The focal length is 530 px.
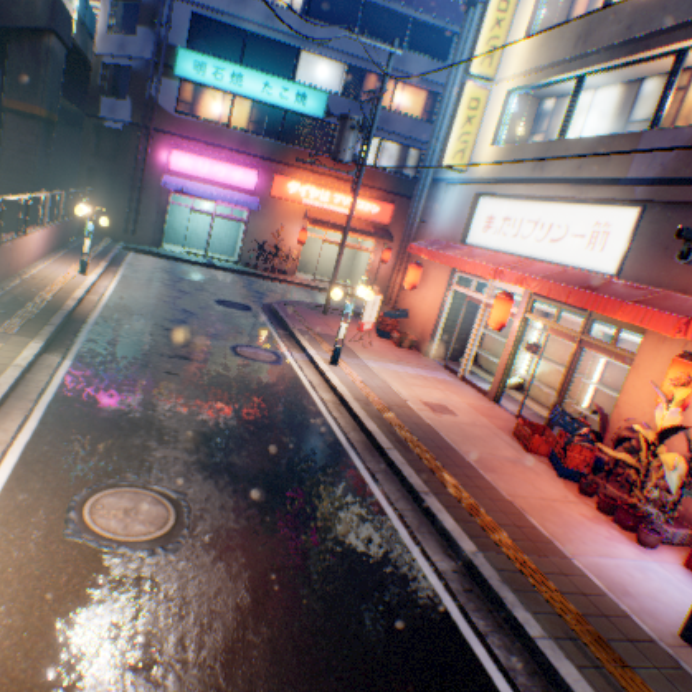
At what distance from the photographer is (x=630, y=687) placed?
547 centimetres

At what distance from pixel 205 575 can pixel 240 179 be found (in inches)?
985

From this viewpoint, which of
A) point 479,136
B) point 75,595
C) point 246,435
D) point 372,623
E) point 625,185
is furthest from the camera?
point 479,136

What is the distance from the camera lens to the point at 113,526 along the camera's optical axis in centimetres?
569

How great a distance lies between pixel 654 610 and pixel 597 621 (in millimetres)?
1121

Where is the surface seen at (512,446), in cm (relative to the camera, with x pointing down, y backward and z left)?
(209, -1151, -339)

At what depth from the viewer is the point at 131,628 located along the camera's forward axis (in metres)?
4.50

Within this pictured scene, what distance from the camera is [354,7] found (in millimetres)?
27264

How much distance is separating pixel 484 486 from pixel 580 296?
14.4 feet

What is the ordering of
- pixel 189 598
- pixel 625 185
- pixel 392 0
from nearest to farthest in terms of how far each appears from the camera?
pixel 189 598
pixel 625 185
pixel 392 0

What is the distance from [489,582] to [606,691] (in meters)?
1.47

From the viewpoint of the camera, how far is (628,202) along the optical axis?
11844mm

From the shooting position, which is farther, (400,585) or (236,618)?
(400,585)

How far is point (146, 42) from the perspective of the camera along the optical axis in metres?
24.2

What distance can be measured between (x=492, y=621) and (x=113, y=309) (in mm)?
12176

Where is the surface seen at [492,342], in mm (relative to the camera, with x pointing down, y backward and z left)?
(-120, -17891, -4667)

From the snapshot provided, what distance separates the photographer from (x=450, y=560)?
7.03m

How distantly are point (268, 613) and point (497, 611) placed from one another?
2.72m

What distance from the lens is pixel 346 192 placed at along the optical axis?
2935cm

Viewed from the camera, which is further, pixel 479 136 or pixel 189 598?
pixel 479 136

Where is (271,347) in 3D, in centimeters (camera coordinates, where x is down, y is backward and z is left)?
(4, -1477, 217)

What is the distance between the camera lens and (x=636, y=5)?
1219cm

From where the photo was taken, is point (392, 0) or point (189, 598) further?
point (392, 0)
